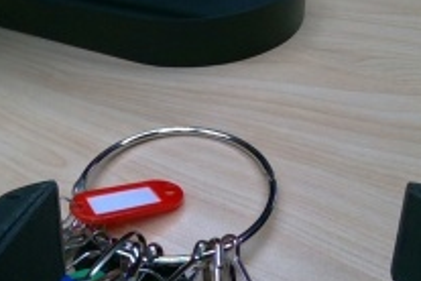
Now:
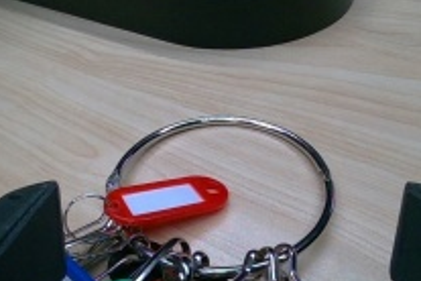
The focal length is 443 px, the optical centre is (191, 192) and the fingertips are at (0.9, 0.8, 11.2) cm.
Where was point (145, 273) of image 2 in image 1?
[103, 262]
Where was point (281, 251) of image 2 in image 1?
[227, 241]
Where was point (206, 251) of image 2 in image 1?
[161, 243]
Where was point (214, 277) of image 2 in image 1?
[168, 266]
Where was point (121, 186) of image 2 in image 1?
[86, 190]
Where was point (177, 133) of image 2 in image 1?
[139, 143]
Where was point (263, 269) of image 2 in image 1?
[211, 257]
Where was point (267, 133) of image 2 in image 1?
[220, 141]
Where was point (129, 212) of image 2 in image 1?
[92, 212]
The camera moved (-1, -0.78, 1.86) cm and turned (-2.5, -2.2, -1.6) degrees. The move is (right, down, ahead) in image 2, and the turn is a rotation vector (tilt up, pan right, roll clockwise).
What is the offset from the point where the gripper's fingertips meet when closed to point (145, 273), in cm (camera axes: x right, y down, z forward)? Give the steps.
Match in image 1: (103, 262)
Lens distortion: small
Corrected for the turn = (103, 262) rotated by (2.5, 2.2, 1.6) degrees = (119, 240)
Disparity in y = 240 - 273 = -33 px
Pixels from centre = 240 - 192 = 48 px
Depth = (focal length · move down - pixels from centre · move ahead) / disparity = (443 · (-0.78) - 48 · 1.86) / (-33) = (-345.54 - 89.28) / (-33) = -434.82 / (-33) = 13.2 cm
Right of the camera = (x - centre x) · depth / focal length = (145 - 191) · 13.2 / 443 = -1.4 cm
Down from the camera = (y - centre y) · depth / focal length = (273 - 192) · 13.2 / 443 = 2.4 cm
From the fingertips = (right, down, depth) - fingertips = (-1.4, 2.4, 13.2) - (0.9, 0.8, 11.2) = (-2.3, 1.6, 2.0) cm
Between the fingers? no
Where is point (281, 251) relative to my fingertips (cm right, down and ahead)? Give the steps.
Match in image 1: (227, 241)
Lens distortion: small
Corrected for the turn = (227, 241) rotated by (2.5, 2.2, 1.6) degrees = (243, 223)
Disparity in x = 243 - 281 = -38 px
Pixels from centre = 243 - 191 = 52 px
Depth = (focal length · move right - pixels from centre · move ahead) / disparity = (443 · (-1) - 52 · 1.86) / (-38) = (-443 - 96.72) / (-38) = -539.72 / (-38) = 14.2 cm
Right of the camera = (x - centre x) · depth / focal length = (281 - 191) · 14.2 / 443 = 2.9 cm
Down from the camera = (y - centre y) · depth / focal length = (251 - 192) · 14.2 / 443 = 1.9 cm
From the fingertips = (right, down, depth) - fingertips = (2.9, 1.9, 14.2) - (0.9, 0.8, 11.2) = (2.0, 1.1, 3.0) cm
Between the fingers? no
